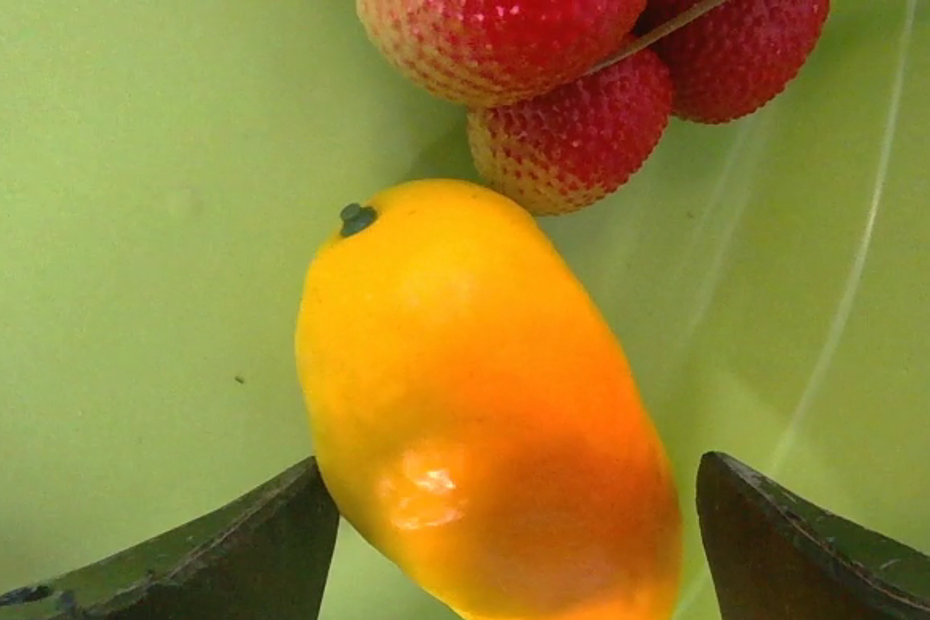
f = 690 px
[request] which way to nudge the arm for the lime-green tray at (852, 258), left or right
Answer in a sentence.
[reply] The lime-green tray at (852, 258) is positioned to the gripper's right.
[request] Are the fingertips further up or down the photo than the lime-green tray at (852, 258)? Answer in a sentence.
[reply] The fingertips are further down in the photo.
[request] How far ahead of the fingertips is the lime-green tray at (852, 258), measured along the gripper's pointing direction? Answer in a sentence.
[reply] The forward offset of the lime-green tray at (852, 258) from the gripper's fingertips along the gripper's pointing direction is 0.04m.
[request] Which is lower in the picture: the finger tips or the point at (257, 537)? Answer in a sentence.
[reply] In the picture, the point at (257, 537) appears lower than the finger tips.
